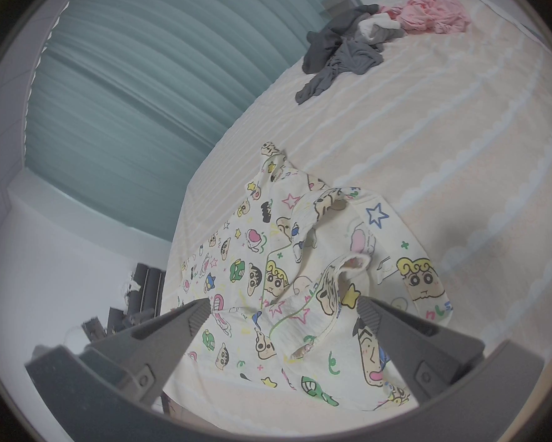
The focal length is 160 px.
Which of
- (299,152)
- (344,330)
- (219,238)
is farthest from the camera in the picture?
(219,238)

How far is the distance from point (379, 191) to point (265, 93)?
3.299 feet

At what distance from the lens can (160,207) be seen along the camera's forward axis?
1.766m

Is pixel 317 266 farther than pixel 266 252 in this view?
No

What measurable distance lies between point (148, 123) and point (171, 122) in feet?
0.733

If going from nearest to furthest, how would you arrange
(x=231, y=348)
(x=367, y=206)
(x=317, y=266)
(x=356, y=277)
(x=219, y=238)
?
(x=356, y=277), (x=367, y=206), (x=317, y=266), (x=231, y=348), (x=219, y=238)

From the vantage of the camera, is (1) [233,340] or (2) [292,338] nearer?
(2) [292,338]

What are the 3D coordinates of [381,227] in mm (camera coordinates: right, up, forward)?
(109, -7, 147)

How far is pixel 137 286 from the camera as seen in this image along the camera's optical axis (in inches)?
59.25

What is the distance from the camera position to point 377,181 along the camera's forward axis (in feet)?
0.580

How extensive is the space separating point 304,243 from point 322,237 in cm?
3.3

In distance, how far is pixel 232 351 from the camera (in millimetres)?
217

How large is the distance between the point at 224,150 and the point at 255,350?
0.899 meters

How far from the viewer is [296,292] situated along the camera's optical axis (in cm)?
20.0

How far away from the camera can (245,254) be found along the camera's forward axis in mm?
310

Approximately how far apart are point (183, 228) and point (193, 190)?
0.343 metres

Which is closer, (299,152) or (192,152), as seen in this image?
(299,152)

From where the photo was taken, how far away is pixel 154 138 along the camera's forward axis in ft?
3.877

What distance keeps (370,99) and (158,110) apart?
5.218ft

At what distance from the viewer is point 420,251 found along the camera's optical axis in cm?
11.4

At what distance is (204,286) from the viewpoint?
37.6cm

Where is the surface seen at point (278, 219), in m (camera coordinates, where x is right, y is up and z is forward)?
(0.003, 0.002, 0.231)

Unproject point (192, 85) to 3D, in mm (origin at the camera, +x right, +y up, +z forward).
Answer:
(-678, 1078, 965)
